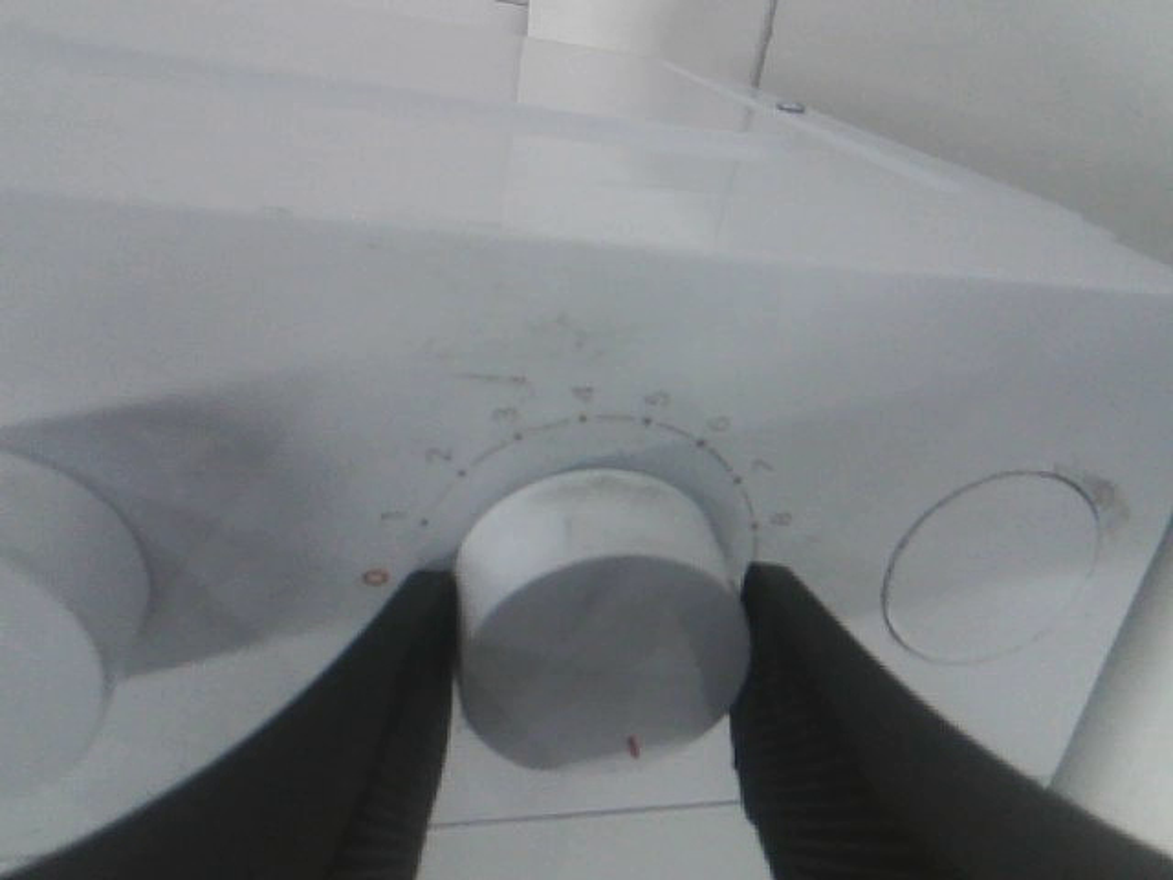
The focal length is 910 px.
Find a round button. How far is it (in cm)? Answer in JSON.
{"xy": [990, 567], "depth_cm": 13.2}
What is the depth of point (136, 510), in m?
0.107
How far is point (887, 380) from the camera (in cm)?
11.3
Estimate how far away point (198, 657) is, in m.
0.118
